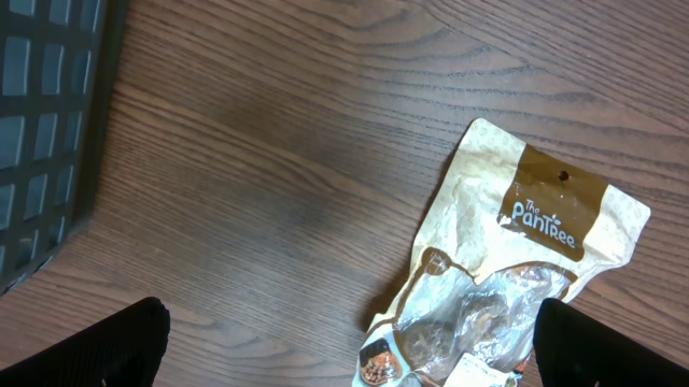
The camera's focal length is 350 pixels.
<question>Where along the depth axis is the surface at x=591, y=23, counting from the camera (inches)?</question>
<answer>I'd say 9.2 in.</answer>
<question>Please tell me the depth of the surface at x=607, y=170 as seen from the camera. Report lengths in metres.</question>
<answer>0.258 m.</answer>
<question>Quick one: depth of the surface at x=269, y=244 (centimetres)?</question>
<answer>Around 28.1 cm.</answer>
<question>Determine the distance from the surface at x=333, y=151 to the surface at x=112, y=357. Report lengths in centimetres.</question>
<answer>Roughly 20.4 cm in a straight line.</answer>
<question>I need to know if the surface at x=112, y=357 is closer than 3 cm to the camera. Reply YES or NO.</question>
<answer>NO</answer>
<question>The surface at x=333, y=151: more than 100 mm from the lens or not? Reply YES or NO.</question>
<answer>YES</answer>
